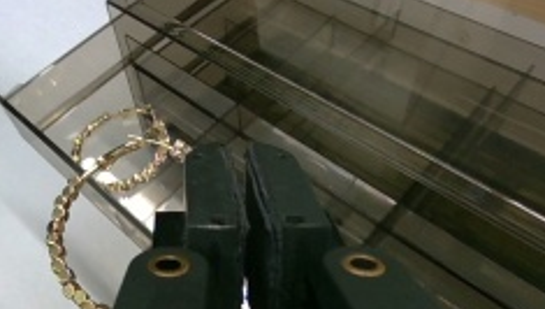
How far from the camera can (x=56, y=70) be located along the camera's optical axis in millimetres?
209

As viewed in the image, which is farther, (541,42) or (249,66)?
(541,42)

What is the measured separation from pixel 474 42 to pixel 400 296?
0.236 m

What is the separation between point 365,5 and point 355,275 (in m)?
0.252

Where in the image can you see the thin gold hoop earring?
[70, 240]

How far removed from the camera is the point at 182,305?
6.1 centimetres

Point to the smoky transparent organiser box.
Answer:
(444, 105)

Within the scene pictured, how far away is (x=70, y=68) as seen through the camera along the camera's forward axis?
21.6 cm

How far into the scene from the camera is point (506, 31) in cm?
26.8

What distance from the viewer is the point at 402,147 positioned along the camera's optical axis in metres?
0.174

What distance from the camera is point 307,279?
0.076 metres

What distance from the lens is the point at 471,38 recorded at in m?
0.274

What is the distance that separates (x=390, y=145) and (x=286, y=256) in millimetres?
109

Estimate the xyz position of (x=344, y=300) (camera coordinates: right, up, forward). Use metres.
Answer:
(0.009, -0.018, 0.065)

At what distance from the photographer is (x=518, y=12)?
26.1 cm

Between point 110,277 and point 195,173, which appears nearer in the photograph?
point 195,173

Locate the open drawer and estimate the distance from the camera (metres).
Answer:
(38, 131), 0.186 metres

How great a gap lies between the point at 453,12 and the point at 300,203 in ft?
0.749

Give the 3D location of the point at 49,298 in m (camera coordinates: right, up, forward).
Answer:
(-0.113, -0.073, 0.242)

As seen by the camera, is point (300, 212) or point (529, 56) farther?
point (529, 56)
